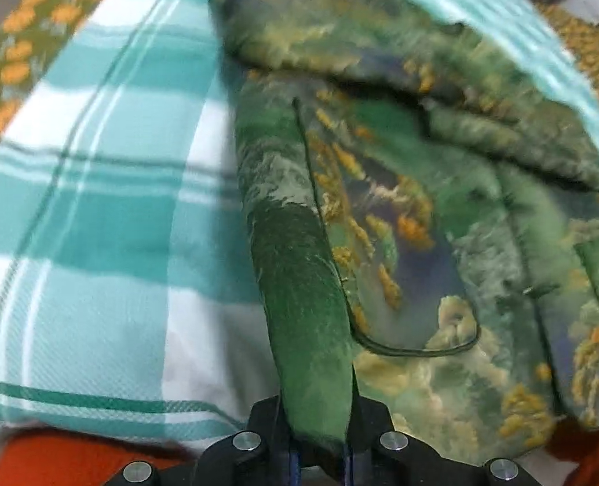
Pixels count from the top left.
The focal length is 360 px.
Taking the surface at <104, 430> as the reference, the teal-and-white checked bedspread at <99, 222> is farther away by 6.8 cm.
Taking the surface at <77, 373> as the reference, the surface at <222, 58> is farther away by 14.2 cm.
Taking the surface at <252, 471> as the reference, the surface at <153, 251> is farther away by 12.7 cm.
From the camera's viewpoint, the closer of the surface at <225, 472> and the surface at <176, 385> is the surface at <225, 472>.
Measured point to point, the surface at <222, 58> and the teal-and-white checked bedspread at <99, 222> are 17.9 cm apart.
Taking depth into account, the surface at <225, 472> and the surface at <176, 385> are 10.5 cm apart.
